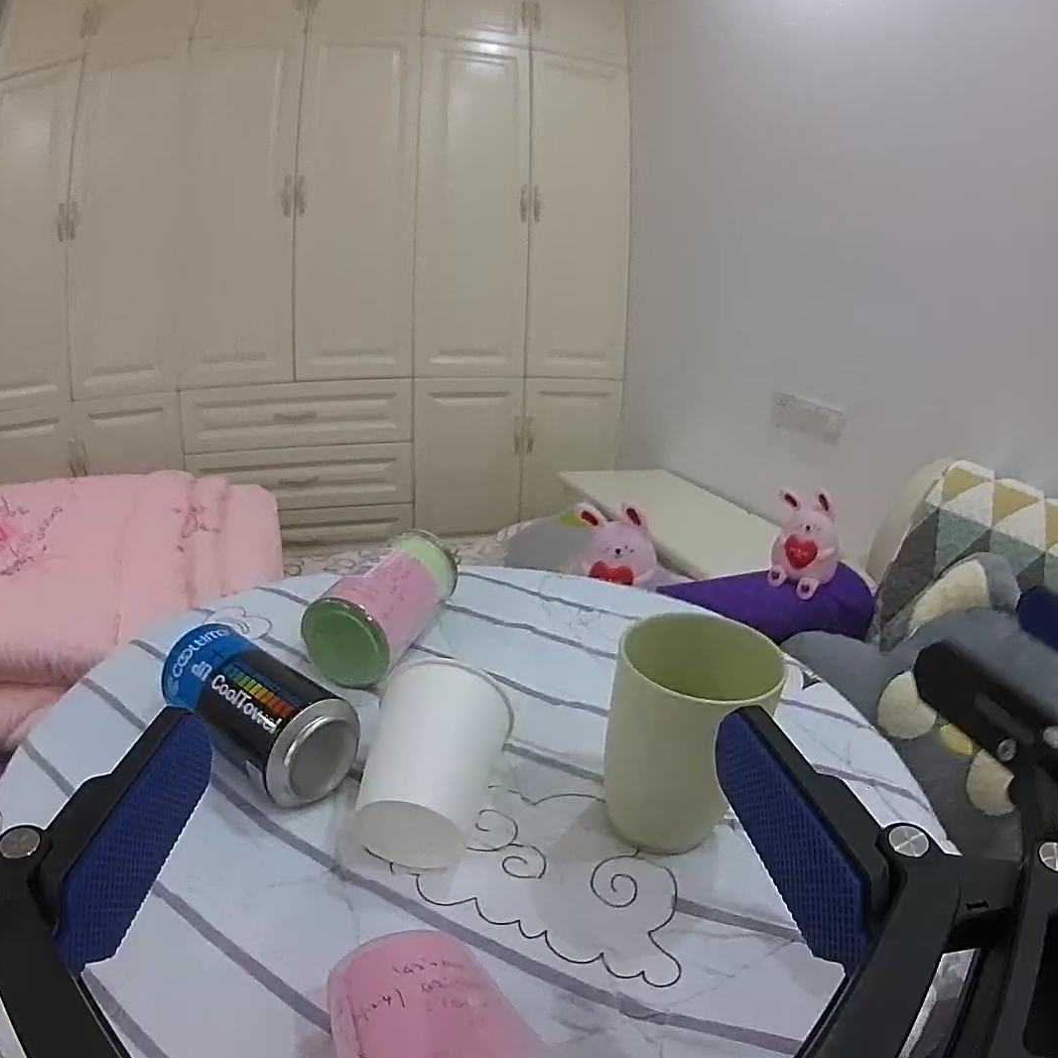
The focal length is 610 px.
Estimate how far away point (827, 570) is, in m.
0.840
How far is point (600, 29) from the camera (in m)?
1.666
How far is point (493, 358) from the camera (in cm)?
204.8
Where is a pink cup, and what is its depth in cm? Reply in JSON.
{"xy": [437, 1044], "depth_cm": 12.2}
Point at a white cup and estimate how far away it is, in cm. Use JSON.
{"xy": [429, 778], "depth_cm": 24.8}
